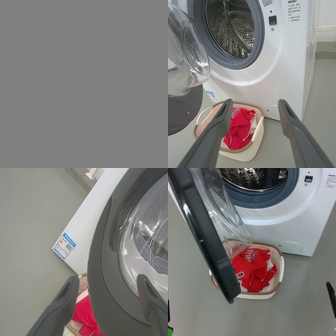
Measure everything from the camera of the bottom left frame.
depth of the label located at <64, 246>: 603 millimeters
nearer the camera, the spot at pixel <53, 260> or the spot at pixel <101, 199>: the spot at pixel <101, 199>
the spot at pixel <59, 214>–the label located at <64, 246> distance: 230 millimeters
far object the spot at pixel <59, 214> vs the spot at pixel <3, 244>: the spot at pixel <59, 214>
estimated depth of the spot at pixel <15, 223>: 591 millimeters
